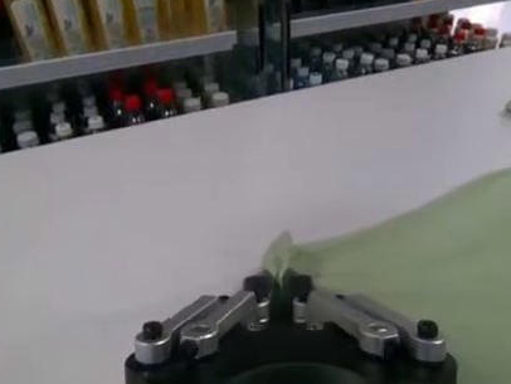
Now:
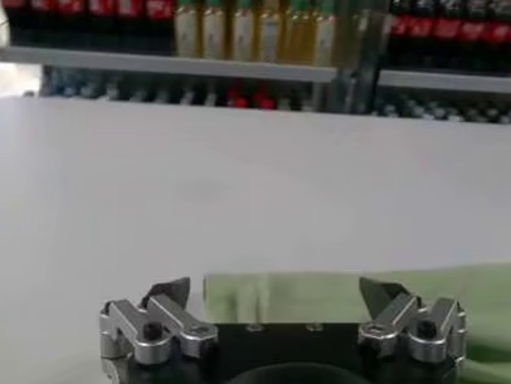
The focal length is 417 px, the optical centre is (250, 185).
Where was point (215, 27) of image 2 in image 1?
[70, 9]
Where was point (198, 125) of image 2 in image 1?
[126, 168]
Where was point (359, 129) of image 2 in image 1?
[351, 104]
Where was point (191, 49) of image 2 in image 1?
[45, 46]
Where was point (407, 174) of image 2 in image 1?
[466, 155]
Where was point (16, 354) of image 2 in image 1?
out of view
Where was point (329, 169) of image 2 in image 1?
[368, 183]
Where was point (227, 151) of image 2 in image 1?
[201, 205]
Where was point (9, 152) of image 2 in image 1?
out of view
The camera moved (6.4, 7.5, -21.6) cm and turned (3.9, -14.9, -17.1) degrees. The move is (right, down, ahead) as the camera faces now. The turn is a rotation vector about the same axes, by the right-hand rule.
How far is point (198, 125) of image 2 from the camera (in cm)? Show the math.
Match in image 1: (126, 168)
Lens distortion: small
Corrected for the turn = (126, 168) rotated by (-3.9, 14.9, 17.1) degrees = (242, 178)
Shift in y = 178 − 125 = 53 px
Pixels from centre = 178 − 185 = -7 px
Depth = (focal length × move down − pixels from centre × move ahead) ÷ shift = (417 × 7.5 − (-7) × (-21.6)) ÷ 53 = (3127.5 − 151.2) ÷ 53 = 2976.3 ÷ 53 = 56.2 cm
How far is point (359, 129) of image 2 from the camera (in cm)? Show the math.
Match in image 1: (351, 104)
Lens distortion: small
Corrected for the turn = (351, 104) rotated by (-3.9, 14.9, 17.1) degrees = (491, 179)
Shift in x = 491 − 359 = 132 px
Pixels from centre = 491 − 250 = 241 px
Depth = (focal length × move right − pixels from centre × move ahead) ÷ shift = (417 × 6.4 − 241 × (-21.6)) ÷ 132 = (2668.8 − (-5205.6)) ÷ 132 = 7874.4 ÷ 132 = 59.7 cm
